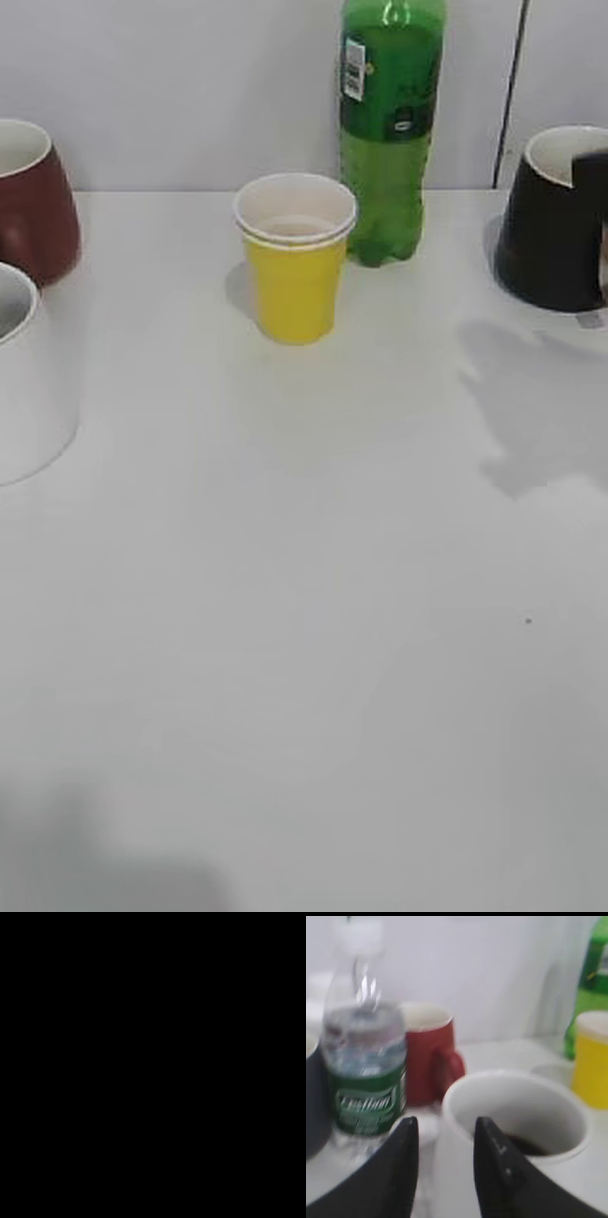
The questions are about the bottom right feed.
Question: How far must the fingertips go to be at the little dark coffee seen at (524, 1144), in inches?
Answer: 4.5

